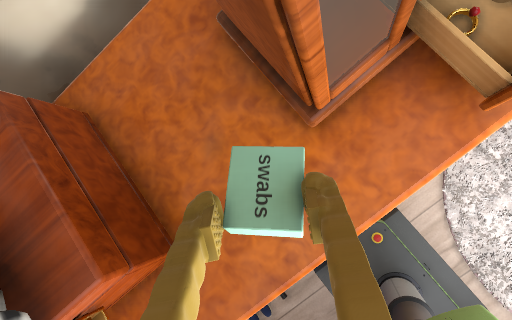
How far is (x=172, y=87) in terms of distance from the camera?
341 millimetres

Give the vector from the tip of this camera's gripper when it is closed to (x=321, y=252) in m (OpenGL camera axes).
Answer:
(0.058, -0.062, -0.114)

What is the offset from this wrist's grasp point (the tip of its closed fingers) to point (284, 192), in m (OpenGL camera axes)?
(0.012, 0.007, 0.001)

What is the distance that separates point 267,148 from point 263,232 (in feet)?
0.160

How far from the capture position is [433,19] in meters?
0.215

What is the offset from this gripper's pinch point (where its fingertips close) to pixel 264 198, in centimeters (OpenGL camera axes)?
(0.1, 0.3, 0.1)

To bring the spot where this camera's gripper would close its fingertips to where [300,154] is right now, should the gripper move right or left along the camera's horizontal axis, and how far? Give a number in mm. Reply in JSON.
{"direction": "right", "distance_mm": 22}

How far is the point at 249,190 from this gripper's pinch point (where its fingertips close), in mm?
11

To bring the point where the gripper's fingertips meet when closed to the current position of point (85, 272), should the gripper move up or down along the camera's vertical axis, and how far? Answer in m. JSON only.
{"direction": "down", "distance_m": 0.057}

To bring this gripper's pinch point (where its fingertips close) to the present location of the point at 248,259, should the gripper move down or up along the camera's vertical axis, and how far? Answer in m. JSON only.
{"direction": "down", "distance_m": 0.074}

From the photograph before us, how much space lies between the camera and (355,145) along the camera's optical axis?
0.285 m

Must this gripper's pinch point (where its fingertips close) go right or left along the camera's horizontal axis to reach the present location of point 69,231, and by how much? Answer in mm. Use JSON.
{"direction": "left", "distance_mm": 144}

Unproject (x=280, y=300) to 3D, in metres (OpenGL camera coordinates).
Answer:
(0.135, -0.775, -1.682)

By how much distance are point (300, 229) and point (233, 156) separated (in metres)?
0.058

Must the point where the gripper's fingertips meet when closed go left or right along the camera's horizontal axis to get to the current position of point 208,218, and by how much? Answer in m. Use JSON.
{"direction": "left", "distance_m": 0.026}

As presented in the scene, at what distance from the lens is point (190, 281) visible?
104mm

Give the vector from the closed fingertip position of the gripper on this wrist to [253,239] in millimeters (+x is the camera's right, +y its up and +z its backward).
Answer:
(-6, -54, -133)

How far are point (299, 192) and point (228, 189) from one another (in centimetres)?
4.0

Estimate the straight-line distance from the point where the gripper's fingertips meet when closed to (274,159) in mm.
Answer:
27

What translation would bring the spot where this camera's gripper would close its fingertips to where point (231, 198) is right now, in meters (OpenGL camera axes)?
(-0.018, 0.003, -0.001)
